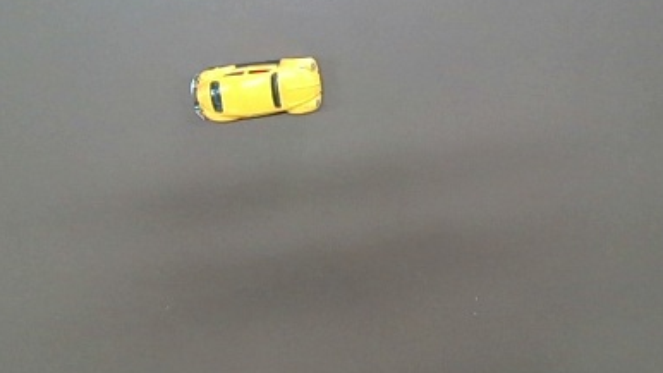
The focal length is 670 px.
The yellow beetle car at x=273, y=86 — how long is it (m)?

0.107

Any idea how wide the yellow beetle car at x=273, y=86 is (m)?

0.046

